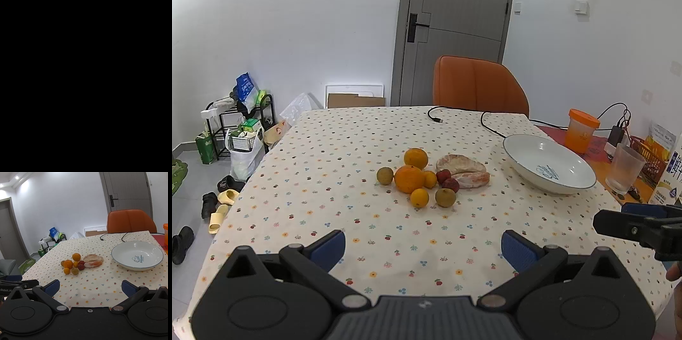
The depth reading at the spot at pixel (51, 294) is 11 cm.
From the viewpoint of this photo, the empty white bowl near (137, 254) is 36 cm away.
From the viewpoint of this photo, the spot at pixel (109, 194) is 147 cm away.
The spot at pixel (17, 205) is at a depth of 207 cm.
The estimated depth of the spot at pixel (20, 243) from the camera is 243 cm.
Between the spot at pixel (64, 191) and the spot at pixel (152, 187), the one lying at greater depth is the spot at pixel (64, 191).
